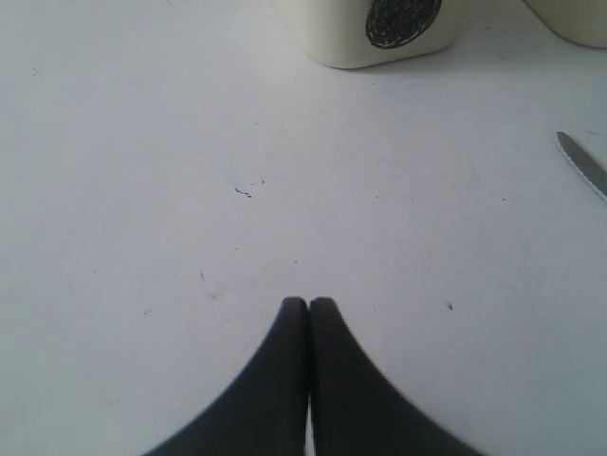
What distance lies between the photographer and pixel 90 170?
1.210ft

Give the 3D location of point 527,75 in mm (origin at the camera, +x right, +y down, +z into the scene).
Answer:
(216, -126, 451)

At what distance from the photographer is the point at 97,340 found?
0.258 m

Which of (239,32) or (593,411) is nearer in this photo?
(593,411)

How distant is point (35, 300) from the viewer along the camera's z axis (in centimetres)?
27.9

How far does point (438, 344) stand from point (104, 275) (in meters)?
0.203

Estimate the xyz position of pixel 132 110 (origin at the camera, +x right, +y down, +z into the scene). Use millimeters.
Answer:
(-154, -87, 426)

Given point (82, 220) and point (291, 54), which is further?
point (291, 54)

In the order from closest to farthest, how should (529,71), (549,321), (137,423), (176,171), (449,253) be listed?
(137,423) → (549,321) → (449,253) → (176,171) → (529,71)

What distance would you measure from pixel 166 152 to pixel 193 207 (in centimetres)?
7.2

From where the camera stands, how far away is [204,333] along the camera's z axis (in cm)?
26.0

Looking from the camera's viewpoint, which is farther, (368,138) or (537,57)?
(537,57)

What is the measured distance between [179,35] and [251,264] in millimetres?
331

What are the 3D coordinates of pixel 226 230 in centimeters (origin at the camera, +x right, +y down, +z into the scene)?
(-5.2, 1.6, 32.0)

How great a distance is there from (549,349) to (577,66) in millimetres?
327

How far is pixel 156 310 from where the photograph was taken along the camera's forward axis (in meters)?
0.272

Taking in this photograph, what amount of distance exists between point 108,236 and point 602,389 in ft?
0.995

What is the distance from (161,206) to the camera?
339mm

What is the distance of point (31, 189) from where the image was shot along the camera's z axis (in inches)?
13.93

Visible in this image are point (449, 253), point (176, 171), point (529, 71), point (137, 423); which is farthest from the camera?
point (529, 71)

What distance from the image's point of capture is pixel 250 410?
0.229 feet

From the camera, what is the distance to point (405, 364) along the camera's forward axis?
244 millimetres

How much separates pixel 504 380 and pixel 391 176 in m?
0.166
